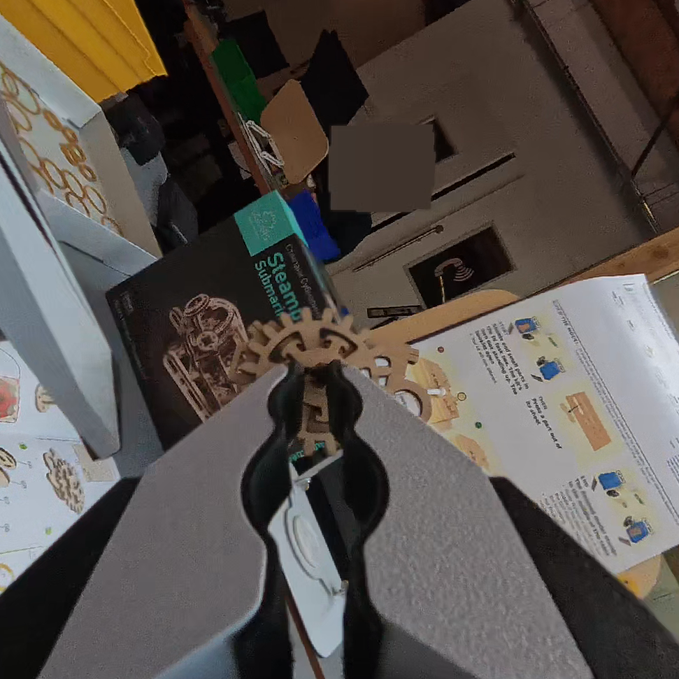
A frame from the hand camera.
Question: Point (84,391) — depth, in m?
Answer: 0.130

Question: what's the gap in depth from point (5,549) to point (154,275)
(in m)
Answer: 0.222

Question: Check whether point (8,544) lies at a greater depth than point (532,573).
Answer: yes

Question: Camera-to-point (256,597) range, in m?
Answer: 0.070

